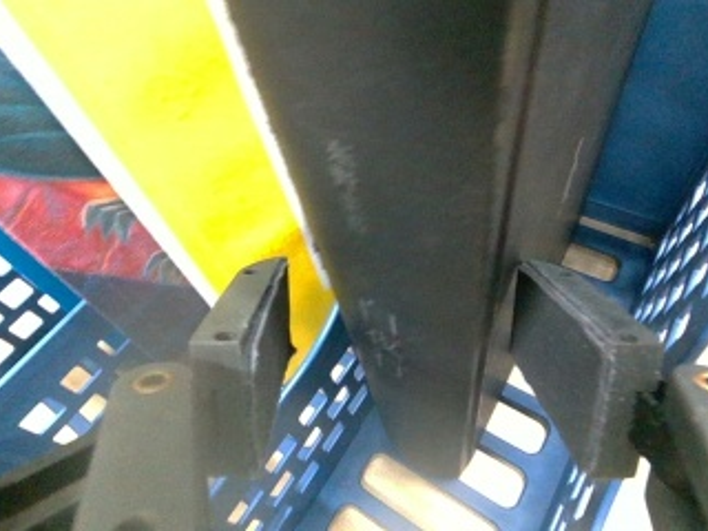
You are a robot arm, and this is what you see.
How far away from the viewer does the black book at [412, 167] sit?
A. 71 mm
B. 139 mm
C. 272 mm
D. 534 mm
A. 71 mm
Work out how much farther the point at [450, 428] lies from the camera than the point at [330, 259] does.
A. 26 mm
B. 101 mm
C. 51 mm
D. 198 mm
C. 51 mm
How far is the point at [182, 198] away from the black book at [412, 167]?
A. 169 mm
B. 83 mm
B. 83 mm
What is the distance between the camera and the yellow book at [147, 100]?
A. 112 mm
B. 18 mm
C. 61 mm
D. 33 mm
A. 112 mm
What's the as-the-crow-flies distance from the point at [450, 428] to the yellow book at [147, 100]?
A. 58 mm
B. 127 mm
B. 127 mm
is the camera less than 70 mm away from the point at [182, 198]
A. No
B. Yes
A. No
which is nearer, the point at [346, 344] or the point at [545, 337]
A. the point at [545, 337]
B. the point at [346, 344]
A. the point at [545, 337]
